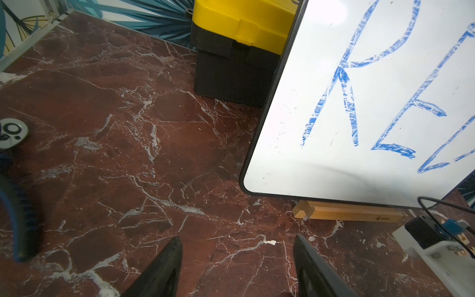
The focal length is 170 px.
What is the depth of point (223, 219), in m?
0.243
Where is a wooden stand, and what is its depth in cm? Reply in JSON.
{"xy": [324, 210], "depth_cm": 23.7}
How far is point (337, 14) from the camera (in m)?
0.136
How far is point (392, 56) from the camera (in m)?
0.163
